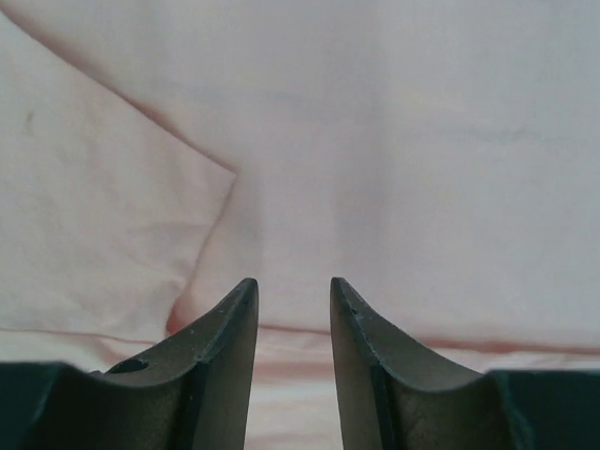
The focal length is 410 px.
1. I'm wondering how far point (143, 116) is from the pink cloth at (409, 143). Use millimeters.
Approximately 145 mm.
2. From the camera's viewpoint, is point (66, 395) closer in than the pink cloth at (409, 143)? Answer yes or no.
Yes
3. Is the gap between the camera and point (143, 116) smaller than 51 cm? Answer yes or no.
Yes
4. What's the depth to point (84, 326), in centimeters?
Somewhere near 21.9 cm.
